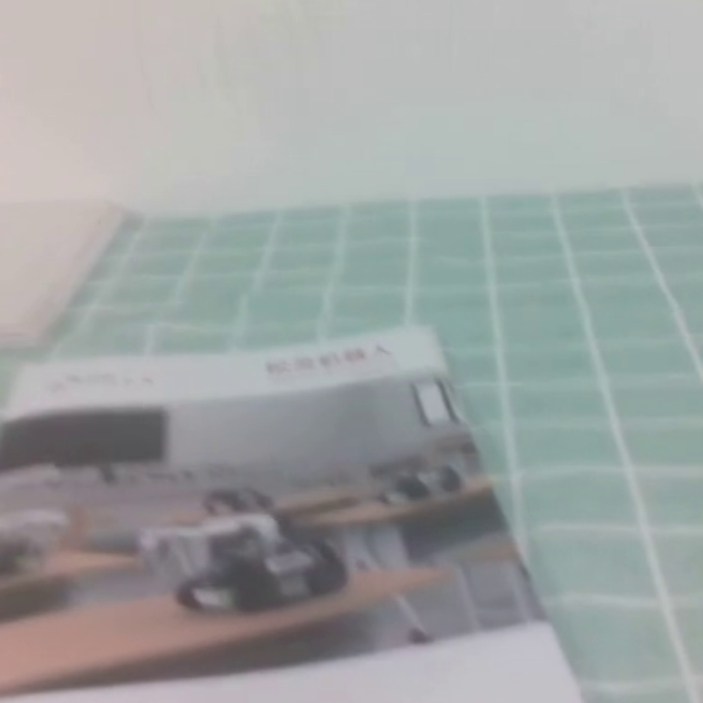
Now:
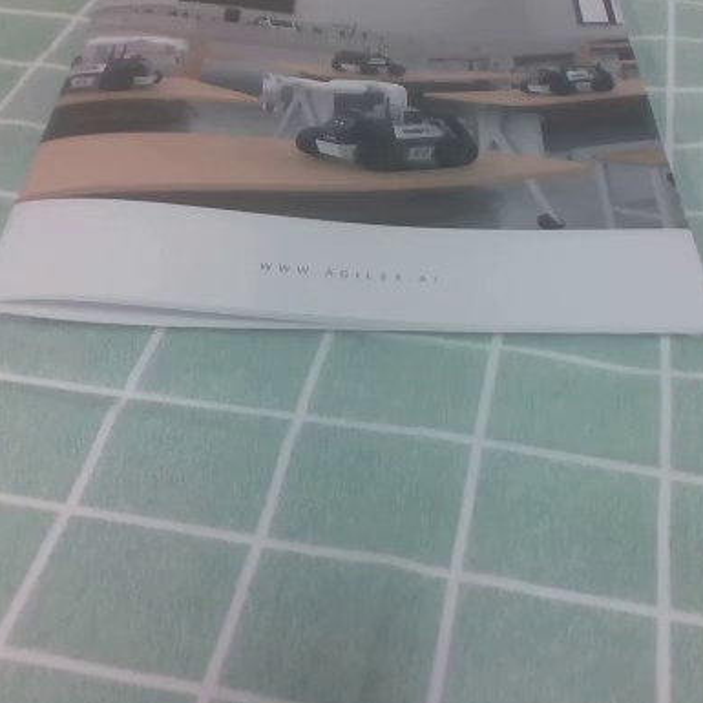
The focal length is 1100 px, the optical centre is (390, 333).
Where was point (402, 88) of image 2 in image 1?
[272, 519]
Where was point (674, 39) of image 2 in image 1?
[511, 424]
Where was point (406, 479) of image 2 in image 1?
out of view
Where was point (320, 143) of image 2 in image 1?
[198, 593]
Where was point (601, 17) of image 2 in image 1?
[443, 415]
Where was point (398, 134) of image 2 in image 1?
[271, 568]
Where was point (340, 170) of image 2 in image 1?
[220, 619]
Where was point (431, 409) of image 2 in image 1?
out of view
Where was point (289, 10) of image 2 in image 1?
[160, 459]
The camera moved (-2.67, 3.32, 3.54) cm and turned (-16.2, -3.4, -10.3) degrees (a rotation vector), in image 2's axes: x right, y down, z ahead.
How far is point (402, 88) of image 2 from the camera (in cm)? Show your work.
Match in image 1: (272, 519)
Lens distortion: small
Corrected for the turn = (272, 519) rotated by (16.2, 3.4, 10.3) degrees = (335, 189)
Parallax in y = 189 − 88 = 101 px
Pixels from centre = 189 − 333 = -144 px
Depth = (focal length × move down − pixels from centre × move ahead) / parallax = (1100 × 3.32 − (-144) × 3.54) / 101 = (3652 − (-509.76)) / 101 = 4161.76 / 101 = 41.2 cm
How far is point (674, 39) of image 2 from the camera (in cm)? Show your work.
Match in image 1: (511, 424)
Lens distortion: small
Corrected for the turn = (511, 424) rotated by (16.2, 3.4, 10.3) degrees = (590, 138)
Parallax in y = 138 − 39 = 99 px
Pixels from centre = 138 − 333 = -195 px
Depth = (focal length × move down − pixels from centre × move ahead) / parallax = (1100 × 3.32 − (-195) × 3.54) / 99 = (3652 − (-690.3)) / 99 = 4342.3 / 99 = 43.9 cm
